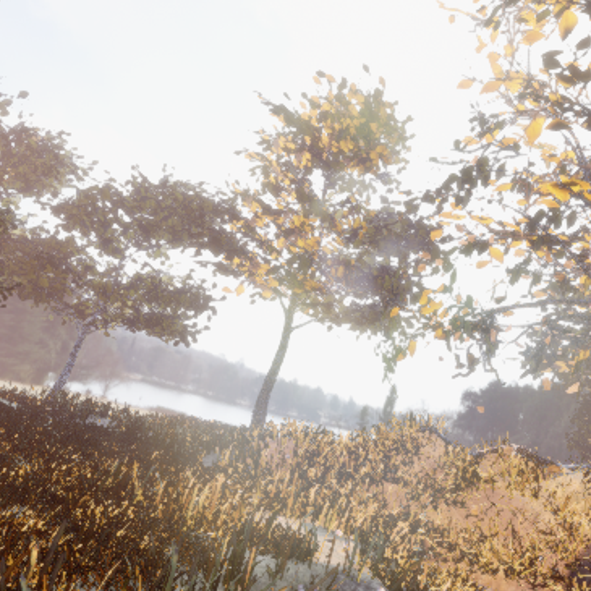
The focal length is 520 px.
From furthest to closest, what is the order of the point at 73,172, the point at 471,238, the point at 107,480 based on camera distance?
the point at 73,172
the point at 471,238
the point at 107,480

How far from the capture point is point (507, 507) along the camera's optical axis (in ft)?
70.9

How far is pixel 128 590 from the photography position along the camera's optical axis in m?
9.45

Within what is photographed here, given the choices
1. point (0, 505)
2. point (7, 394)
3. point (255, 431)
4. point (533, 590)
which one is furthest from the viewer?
point (7, 394)

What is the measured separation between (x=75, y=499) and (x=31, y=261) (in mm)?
28046

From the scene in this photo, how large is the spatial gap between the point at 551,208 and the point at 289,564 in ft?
50.6

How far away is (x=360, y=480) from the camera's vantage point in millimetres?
23725

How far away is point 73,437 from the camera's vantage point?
70.8 feet

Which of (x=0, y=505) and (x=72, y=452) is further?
(x=72, y=452)

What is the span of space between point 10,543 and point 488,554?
1755 cm

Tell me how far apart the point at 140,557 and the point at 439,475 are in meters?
17.2

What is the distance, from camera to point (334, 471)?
942 inches

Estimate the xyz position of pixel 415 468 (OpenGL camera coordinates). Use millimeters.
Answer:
(5805, -7935, -25183)

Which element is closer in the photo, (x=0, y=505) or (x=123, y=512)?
(x=0, y=505)

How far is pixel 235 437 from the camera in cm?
2653

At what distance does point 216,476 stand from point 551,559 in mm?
12638

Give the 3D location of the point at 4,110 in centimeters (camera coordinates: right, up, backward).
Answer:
(-1941, 1271, -3592)

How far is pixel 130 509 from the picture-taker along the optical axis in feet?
45.9

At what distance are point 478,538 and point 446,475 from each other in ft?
10.2

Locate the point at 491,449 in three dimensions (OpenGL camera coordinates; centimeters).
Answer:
(1047, -791, -2763)

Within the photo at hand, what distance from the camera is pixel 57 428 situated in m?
23.0

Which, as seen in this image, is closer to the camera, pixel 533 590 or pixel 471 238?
pixel 471 238

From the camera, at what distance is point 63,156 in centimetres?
4347
